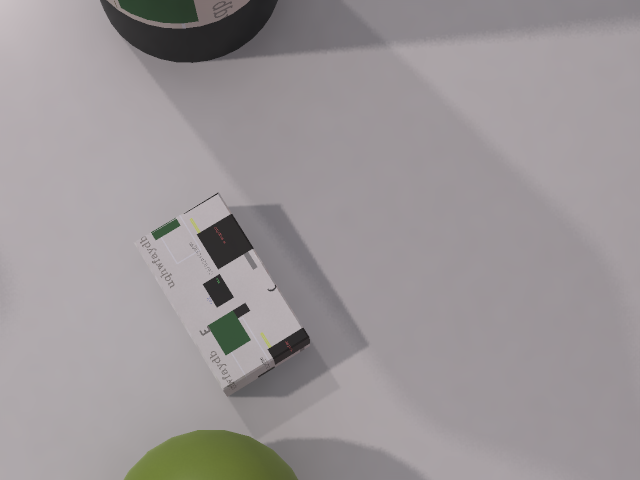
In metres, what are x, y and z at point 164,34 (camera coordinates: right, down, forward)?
(-0.069, -0.091, 0.537)

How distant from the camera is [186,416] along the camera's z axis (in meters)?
0.529

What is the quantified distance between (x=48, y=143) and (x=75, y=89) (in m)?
0.029

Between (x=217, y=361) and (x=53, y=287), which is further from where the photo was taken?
(x=53, y=287)

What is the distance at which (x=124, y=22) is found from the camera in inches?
21.38

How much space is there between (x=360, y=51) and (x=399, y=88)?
0.085ft

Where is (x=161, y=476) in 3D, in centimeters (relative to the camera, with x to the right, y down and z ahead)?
(-6.0, 8.9, 45.6)

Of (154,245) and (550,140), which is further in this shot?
(550,140)

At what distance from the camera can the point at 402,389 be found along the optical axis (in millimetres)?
532

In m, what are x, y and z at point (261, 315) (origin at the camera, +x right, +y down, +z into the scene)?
(-0.025, 0.032, 0.514)

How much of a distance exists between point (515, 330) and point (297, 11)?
0.597 ft

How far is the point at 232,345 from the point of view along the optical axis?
1.676 feet

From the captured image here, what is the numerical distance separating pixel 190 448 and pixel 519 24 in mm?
256

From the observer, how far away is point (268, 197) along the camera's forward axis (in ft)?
1.813

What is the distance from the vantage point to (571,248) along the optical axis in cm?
54.7

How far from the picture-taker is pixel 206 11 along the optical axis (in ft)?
1.697

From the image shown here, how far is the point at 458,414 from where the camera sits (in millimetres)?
529

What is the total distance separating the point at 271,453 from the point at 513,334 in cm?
12.9

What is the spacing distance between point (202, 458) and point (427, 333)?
12.8 centimetres

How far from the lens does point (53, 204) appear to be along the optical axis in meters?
0.552
